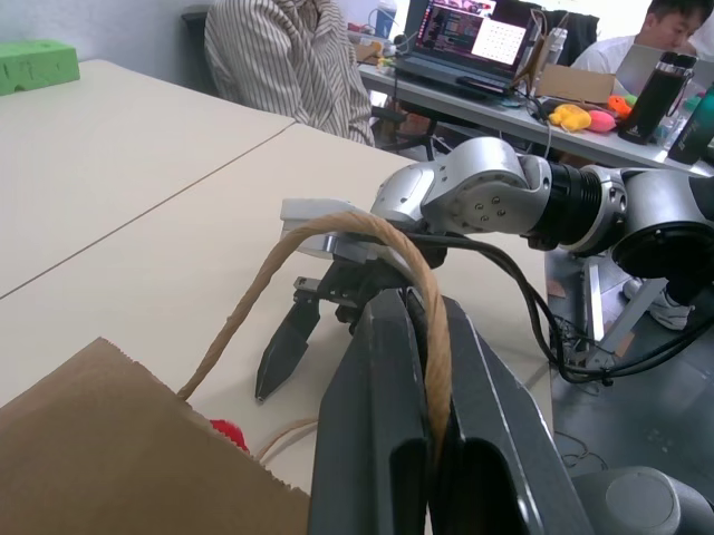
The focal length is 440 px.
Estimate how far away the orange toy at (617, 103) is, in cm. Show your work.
Physical size ≈ 7.3 cm
Opposite edges: (610, 96), (629, 115)
Size in pixels = √((629 − 610)² + (115 − 96)²) = 27 px
Distance from the camera = focal length × physical size / size in pixels = 440 × 7.3 / 27 = 119.0 cm
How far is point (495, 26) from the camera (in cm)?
121.9
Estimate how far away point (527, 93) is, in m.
1.23
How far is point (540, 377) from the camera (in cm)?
35.8
